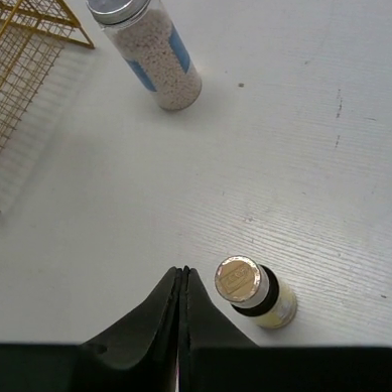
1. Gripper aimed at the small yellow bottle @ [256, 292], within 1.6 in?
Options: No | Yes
No
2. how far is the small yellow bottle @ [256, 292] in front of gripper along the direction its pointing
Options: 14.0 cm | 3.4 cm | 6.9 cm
3.4 cm
